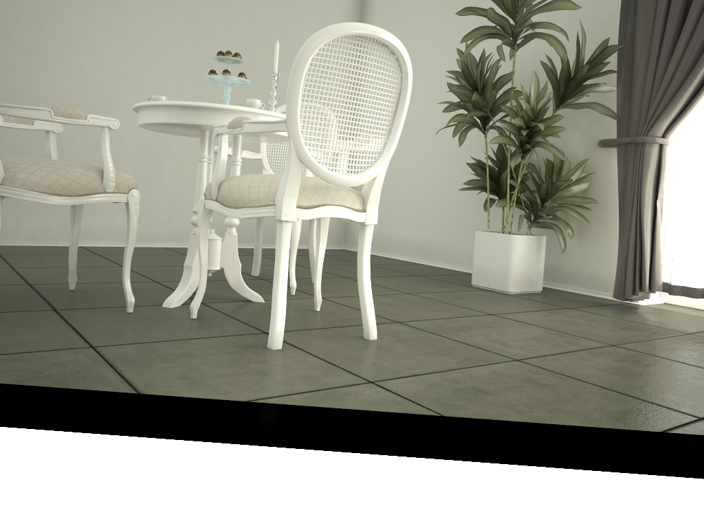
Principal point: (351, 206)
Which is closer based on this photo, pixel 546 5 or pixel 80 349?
pixel 80 349

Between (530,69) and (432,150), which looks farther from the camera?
(432,150)

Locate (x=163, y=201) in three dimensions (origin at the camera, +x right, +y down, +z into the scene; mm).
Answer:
(-1524, -39, 4921)

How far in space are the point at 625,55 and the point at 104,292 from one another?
10.1 ft

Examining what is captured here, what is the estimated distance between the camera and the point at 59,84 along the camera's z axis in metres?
4.43

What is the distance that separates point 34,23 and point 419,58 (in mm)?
2994

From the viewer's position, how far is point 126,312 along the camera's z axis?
7.67 ft

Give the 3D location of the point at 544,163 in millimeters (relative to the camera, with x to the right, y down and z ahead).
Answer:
(1317, -292, 4162)

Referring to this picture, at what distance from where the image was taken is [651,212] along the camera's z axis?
325 centimetres

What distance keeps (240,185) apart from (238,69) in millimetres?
3366

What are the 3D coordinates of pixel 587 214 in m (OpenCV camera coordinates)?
(1.50, 0.05, 3.88)

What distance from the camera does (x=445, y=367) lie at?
1.87 metres

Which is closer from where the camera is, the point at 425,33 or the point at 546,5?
the point at 546,5

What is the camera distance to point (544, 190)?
3.68 meters

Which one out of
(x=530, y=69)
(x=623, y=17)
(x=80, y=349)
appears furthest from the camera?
(x=530, y=69)

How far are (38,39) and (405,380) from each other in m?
3.93

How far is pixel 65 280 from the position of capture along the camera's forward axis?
2983mm

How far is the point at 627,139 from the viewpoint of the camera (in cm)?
336

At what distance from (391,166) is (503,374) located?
12.3 ft

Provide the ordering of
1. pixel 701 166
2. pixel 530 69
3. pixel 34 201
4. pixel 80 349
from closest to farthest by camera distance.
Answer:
pixel 80 349 → pixel 34 201 → pixel 701 166 → pixel 530 69

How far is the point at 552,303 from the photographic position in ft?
11.0

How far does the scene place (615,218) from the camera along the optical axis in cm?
372

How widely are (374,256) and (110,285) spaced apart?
289 centimetres
